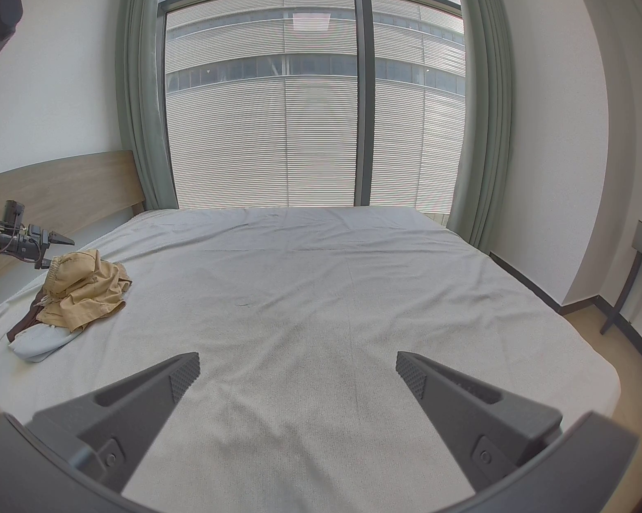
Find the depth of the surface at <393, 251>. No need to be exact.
31 inches

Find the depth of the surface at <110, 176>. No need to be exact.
35 inches

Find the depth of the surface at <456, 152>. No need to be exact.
52 inches

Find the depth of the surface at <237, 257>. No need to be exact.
28 inches

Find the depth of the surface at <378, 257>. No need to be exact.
29 inches

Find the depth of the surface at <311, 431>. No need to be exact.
10 inches

